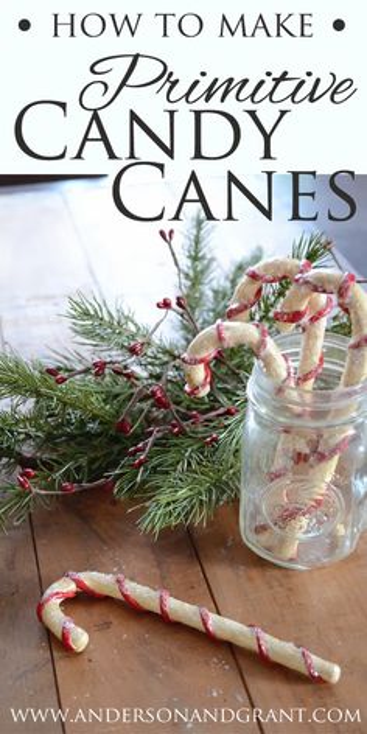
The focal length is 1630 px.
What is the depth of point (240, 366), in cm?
98.9
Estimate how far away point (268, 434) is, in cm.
87.0
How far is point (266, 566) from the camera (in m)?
0.882
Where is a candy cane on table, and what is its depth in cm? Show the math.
Position in the image: (171, 615)
Edge pixels: (47, 590), (339, 667)
Size in pixels = sqrt((339 - 47)**2 + (667 - 590)**2) = 302 px
True size ~ 15.5 cm
Depth = focal length * true size / size in pixels = 1630 * 15.5 / 302 = 83.7 cm
